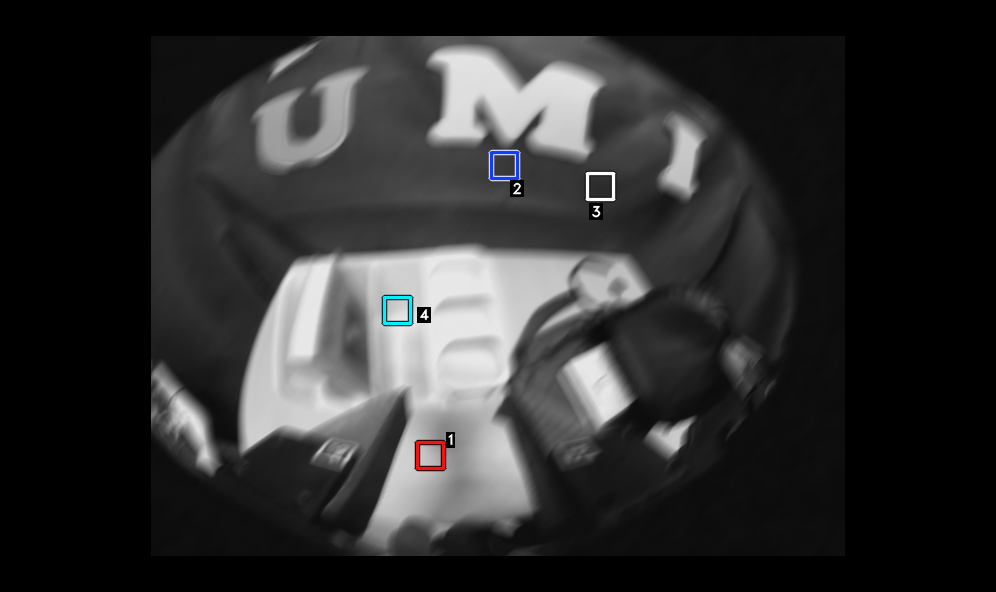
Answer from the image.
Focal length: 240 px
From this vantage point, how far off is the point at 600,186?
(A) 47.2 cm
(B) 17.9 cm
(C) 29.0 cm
A
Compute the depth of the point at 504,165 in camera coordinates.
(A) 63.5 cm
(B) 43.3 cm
B
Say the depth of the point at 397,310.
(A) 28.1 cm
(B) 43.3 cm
B
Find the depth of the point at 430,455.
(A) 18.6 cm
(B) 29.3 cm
B
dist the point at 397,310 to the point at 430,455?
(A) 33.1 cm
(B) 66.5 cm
A
